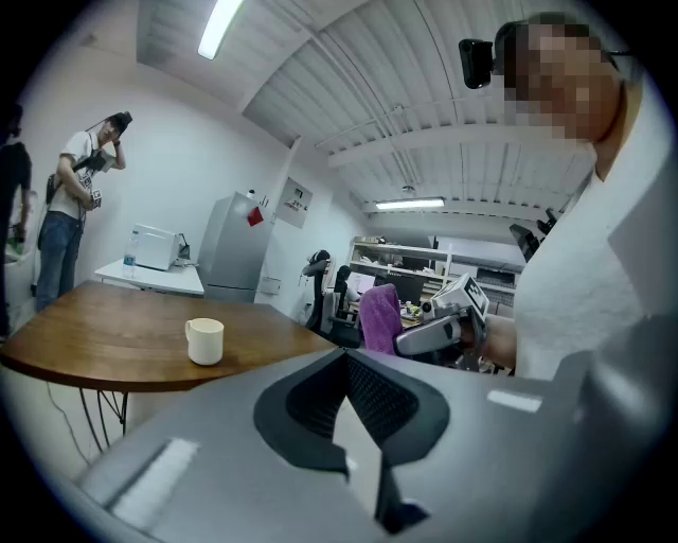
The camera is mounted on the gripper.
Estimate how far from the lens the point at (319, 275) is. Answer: About 162 centimetres from the camera.
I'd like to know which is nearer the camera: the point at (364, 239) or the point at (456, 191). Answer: The point at (456, 191), it seems.
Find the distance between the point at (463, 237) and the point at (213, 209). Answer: It's about 432 centimetres.
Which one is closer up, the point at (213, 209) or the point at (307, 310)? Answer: The point at (213, 209) is closer to the camera.
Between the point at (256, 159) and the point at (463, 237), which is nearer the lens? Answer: The point at (256, 159) is in front.
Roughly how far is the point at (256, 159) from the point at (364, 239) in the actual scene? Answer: Around 247 centimetres.
